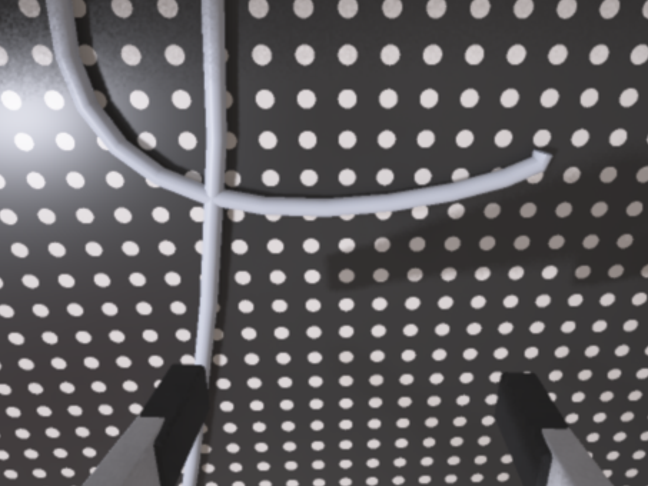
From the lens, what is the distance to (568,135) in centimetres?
12.9

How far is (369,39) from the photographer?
0.117 metres

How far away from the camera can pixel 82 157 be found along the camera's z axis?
135 millimetres

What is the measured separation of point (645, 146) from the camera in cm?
13.0

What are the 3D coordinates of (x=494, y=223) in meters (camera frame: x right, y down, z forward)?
(0.062, -0.007, 0.144)

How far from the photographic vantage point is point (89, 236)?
0.486ft

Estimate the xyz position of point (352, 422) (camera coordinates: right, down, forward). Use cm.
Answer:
(1.4, 8.0, 18.9)

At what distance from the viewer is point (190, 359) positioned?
17.3cm

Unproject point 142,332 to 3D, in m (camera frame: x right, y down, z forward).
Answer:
(-0.071, 0.034, 0.167)

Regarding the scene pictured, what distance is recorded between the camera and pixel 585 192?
5.44 inches

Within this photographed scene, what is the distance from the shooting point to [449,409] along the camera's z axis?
0.186 meters

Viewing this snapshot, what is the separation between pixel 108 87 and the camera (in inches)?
4.91
